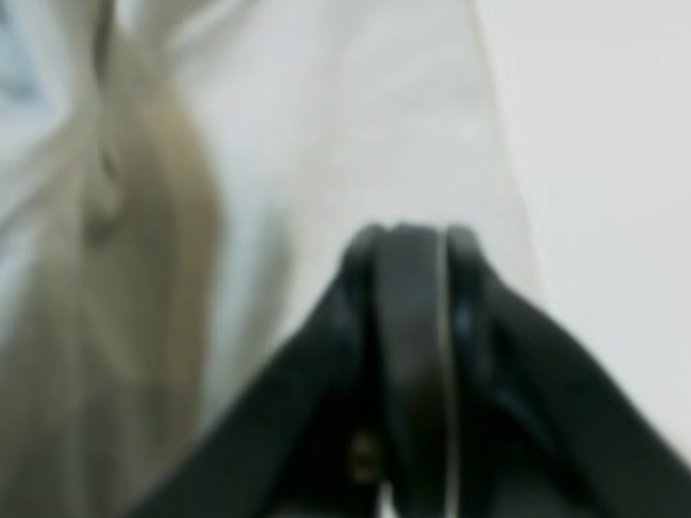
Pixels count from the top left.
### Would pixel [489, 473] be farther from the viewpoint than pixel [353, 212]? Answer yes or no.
No

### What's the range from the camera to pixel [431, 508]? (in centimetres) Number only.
9.3

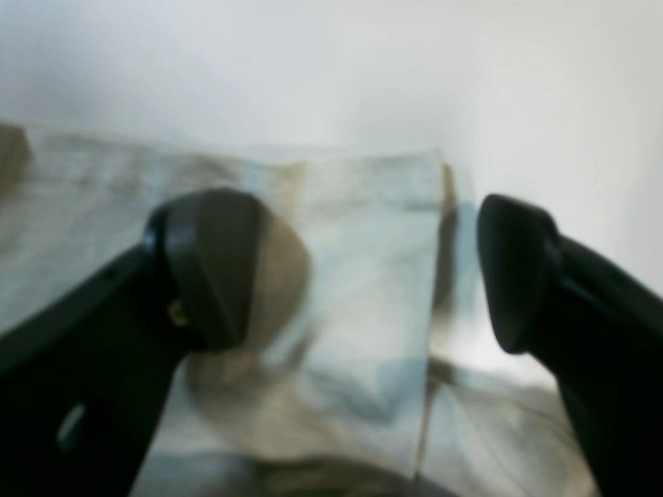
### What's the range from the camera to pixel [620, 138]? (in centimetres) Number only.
10.3

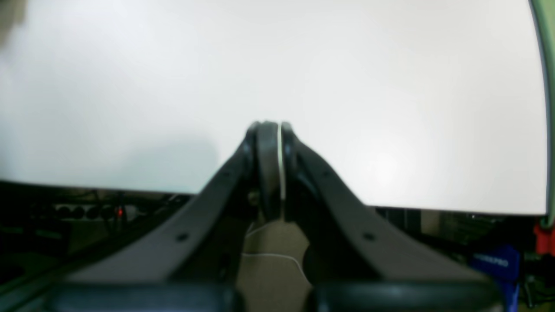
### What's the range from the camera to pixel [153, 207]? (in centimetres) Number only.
78.3

